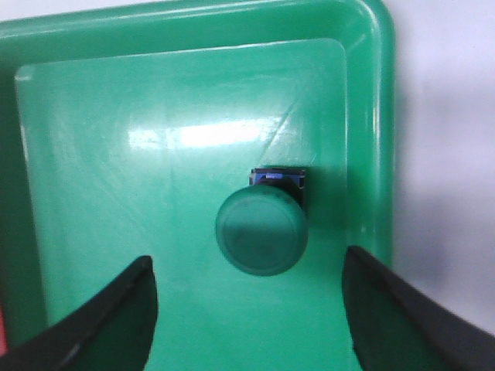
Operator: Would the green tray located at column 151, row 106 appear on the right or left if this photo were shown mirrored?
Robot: right
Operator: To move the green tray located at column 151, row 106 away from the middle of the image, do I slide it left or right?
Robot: left
